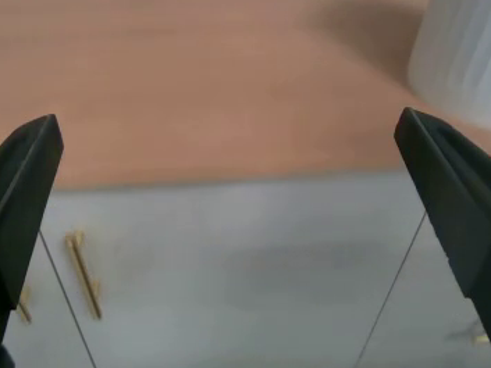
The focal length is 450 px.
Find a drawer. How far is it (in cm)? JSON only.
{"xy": [244, 268], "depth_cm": 49.8}
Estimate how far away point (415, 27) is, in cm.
57.3
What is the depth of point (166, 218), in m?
0.421
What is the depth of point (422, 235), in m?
0.490
